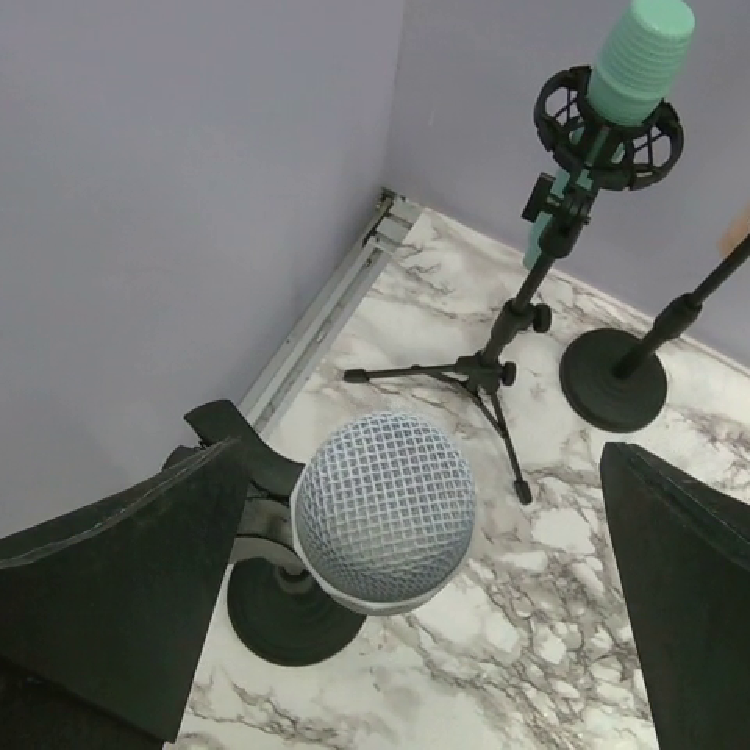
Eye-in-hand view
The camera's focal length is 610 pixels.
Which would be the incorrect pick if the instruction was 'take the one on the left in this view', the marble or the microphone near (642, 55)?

the microphone

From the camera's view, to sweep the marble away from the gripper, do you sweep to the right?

yes

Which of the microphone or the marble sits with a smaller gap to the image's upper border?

the microphone

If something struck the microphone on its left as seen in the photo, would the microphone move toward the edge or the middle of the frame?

the edge

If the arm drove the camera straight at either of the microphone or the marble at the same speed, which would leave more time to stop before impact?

the marble

